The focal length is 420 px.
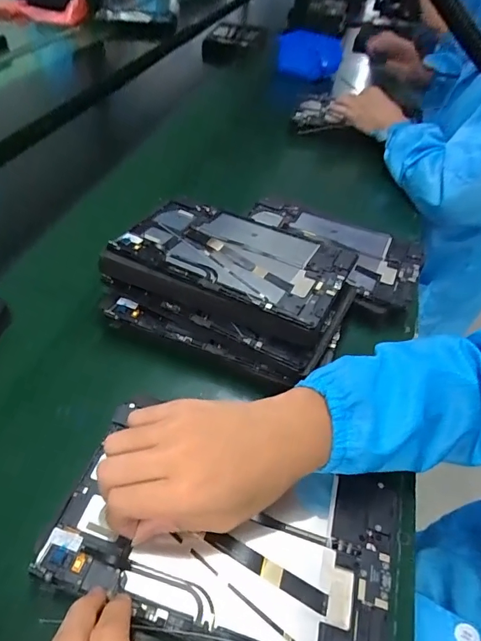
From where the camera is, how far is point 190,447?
26.3 centimetres

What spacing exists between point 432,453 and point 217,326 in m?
0.222

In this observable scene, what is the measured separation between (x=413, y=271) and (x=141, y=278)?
34.2cm

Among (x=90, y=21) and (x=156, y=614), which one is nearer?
(x=156, y=614)

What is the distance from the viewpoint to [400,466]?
0.334m

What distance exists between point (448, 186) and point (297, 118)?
0.353m

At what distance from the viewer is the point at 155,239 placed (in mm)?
471

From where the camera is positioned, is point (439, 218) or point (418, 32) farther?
point (418, 32)

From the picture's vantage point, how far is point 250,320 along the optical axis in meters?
0.411

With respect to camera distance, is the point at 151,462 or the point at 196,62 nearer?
the point at 151,462

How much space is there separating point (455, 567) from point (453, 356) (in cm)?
24.2

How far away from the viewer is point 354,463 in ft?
0.990

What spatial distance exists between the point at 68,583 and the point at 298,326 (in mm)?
274

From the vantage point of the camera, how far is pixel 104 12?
1316 millimetres

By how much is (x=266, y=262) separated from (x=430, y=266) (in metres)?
0.489

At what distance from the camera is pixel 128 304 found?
45.1 centimetres

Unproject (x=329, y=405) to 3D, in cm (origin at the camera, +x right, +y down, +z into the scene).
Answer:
(6.5, 6.4, 30.6)

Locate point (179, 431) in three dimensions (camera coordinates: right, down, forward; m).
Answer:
(-0.041, 0.076, 0.273)

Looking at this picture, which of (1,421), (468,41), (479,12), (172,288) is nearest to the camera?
(468,41)

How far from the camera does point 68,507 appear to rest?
0.297 metres

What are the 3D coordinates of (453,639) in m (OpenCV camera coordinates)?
(0.198, 0.300, 0.376)

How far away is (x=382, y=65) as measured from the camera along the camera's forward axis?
0.914m

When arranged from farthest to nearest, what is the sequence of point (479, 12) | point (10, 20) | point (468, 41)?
1. point (10, 20)
2. point (479, 12)
3. point (468, 41)
